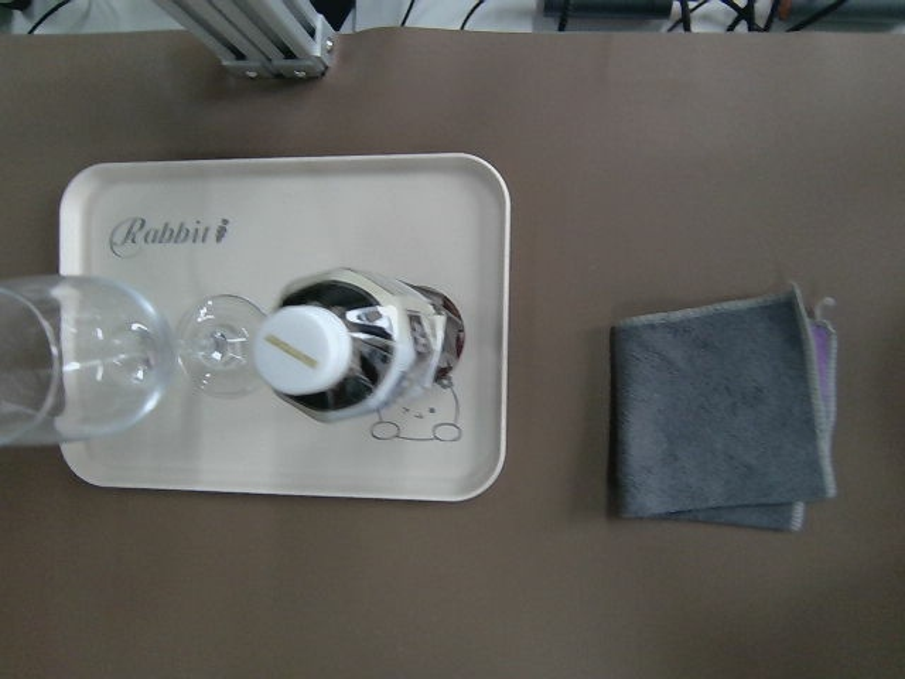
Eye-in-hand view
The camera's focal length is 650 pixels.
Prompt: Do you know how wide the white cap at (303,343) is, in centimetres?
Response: 3.4 centimetres, roughly.

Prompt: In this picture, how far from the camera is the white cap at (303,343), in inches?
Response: 8.9 inches or so.

